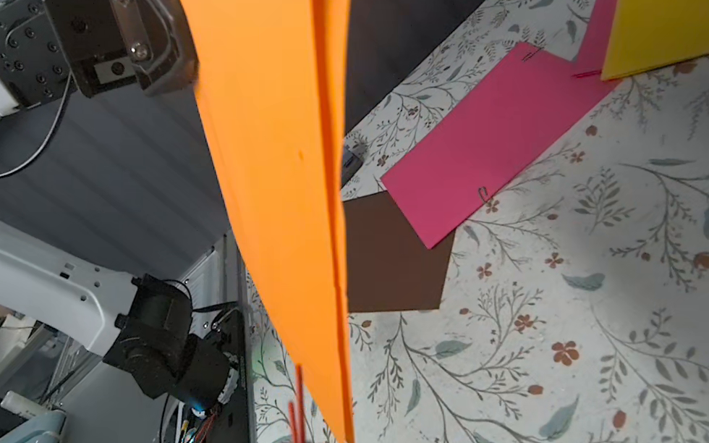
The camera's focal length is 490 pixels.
Out of the point at x=543, y=229 and the point at x=435, y=178, the one further from the camera is the point at x=435, y=178.
The depth of the point at x=517, y=50 is 0.553 meters.
Between the point at x=659, y=372 and the point at x=286, y=394, the nearer to the camera turns out to be the point at x=659, y=372.
The camera is separated from the point at x=422, y=211 by 0.501 meters.
The depth at the point at x=183, y=190 is 0.760 meters.
The point at x=543, y=229 and the point at x=435, y=178 sit about 0.147 meters from each other.
